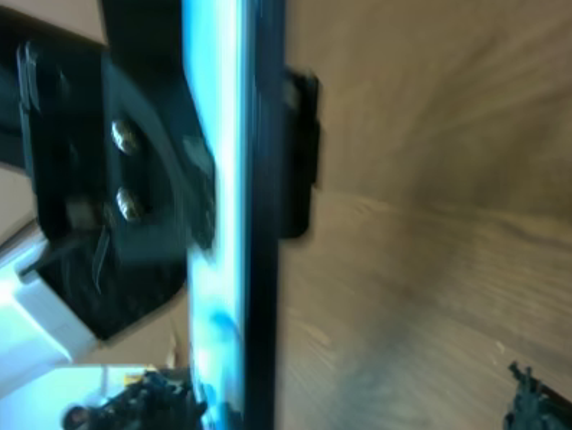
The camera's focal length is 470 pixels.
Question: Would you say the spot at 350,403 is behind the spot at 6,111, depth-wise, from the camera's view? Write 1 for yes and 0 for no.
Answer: 1

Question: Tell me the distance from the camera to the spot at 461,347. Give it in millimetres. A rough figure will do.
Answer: 311

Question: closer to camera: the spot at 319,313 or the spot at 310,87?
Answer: spot at 310,87

